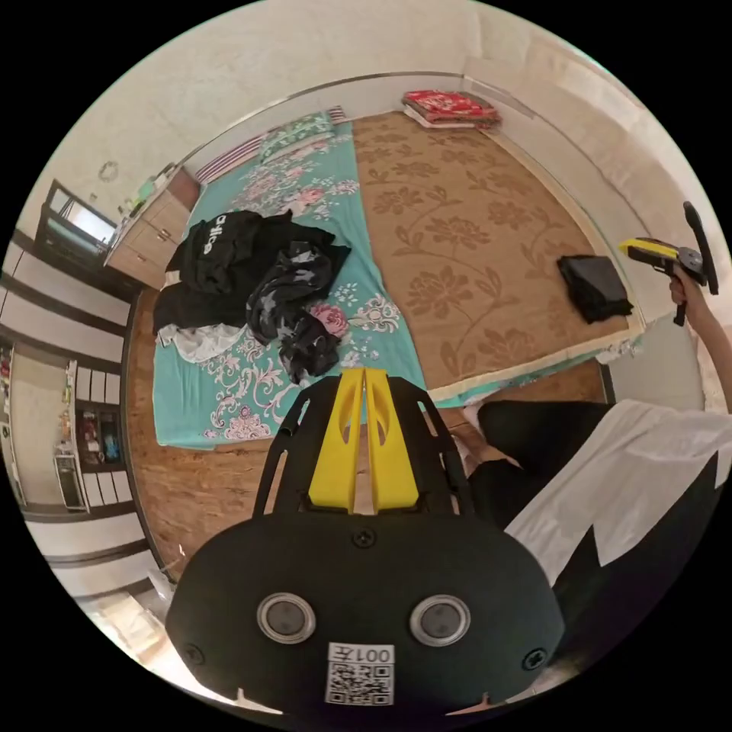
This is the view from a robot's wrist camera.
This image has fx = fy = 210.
Kindly provide the distance between the spot at (419,332) and the spot at (261,258).
(A) 53 in (B) 27 in
Answer: B
Range to the spot at (313,225)?
(A) 15 in (B) 30 in
Answer: B
Which of these two is further from the camera: the spot at (296,357), the spot at (470,376)?
(A) the spot at (296,357) (B) the spot at (470,376)
Answer: A
Estimate the distance between the camera and the spot at (261,258).
(A) 61 in (B) 29 in
Answer: B
I'd like to know which is nearer the camera: the spot at (309,228) or the spot at (419,332).
(A) the spot at (419,332) (B) the spot at (309,228)
Answer: A
